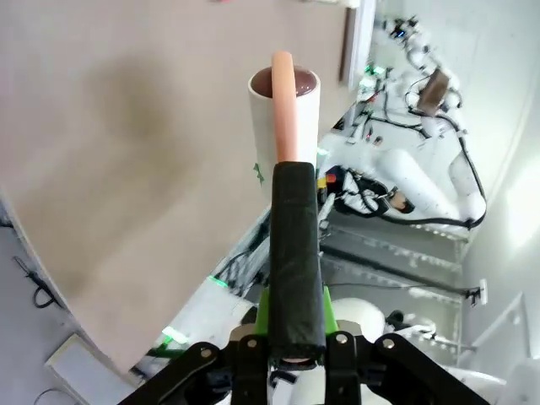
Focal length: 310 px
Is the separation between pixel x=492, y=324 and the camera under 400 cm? Yes
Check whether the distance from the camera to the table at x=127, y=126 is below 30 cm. Yes
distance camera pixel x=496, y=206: The picture puts pixel x=496, y=206 at a depth of 324.7 cm.
